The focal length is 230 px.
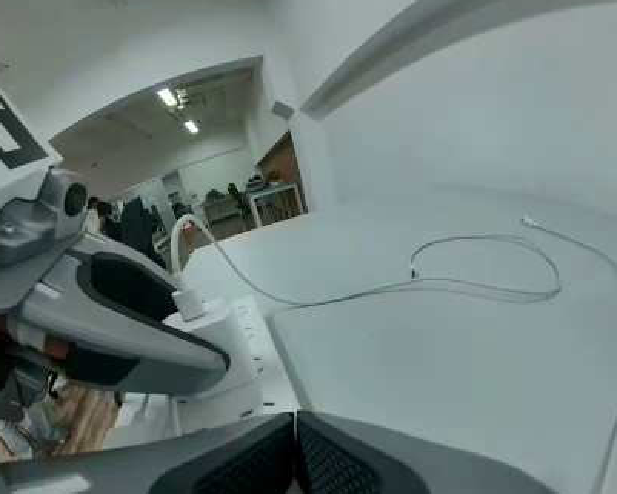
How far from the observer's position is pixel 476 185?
88.1cm

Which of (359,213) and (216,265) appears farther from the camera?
(359,213)

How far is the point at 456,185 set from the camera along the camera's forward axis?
85.7 centimetres

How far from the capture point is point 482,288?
0.212 metres

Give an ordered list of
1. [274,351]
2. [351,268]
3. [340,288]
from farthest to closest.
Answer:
[351,268] > [340,288] > [274,351]

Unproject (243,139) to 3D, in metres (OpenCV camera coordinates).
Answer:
(-1.544, -2.692, 5.507)

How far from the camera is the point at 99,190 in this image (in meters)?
4.542

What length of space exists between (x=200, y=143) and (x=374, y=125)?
200.38 inches

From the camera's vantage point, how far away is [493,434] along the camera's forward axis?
3.15 inches

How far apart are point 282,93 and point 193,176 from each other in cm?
388.5

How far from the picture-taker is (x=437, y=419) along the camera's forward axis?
10.0cm

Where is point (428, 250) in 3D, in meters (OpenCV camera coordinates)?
(0.180, -0.001, 0.329)

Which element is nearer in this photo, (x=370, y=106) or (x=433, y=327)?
(x=433, y=327)

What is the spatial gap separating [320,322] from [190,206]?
19.676ft

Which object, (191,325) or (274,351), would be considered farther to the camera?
(274,351)

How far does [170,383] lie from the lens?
8.5 cm

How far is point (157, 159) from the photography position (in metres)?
4.990

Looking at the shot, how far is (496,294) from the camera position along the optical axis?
7.73 inches

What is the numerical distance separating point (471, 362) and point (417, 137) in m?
1.311

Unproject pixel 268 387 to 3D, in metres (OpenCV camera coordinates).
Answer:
(-0.026, 0.088, 0.127)

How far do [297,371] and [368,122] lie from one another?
1.768 metres

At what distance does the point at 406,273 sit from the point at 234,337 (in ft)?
0.745

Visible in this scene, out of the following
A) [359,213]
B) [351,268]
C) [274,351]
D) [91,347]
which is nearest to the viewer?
[91,347]
